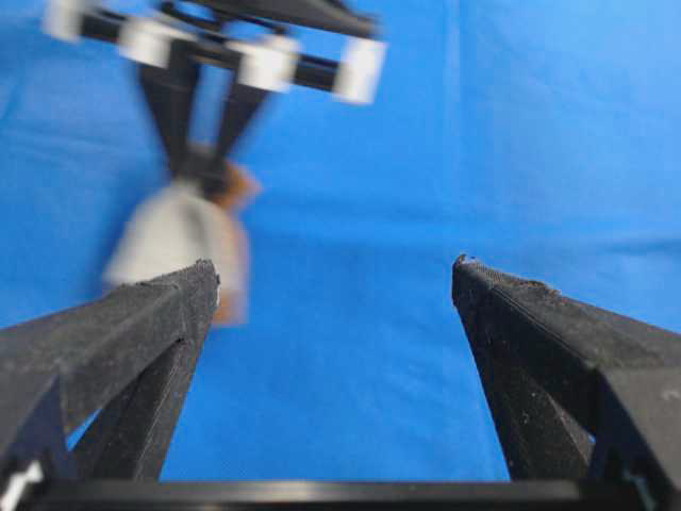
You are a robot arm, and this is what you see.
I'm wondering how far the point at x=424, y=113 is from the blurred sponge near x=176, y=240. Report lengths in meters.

0.187 meters.

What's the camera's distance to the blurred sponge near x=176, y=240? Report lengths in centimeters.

31.5 centimeters.

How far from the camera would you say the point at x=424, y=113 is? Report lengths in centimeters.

42.2 centimeters.

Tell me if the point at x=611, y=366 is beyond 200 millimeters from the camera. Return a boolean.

False

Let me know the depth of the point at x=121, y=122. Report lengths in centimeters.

38.9 centimeters.

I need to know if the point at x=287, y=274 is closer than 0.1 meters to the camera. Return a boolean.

False

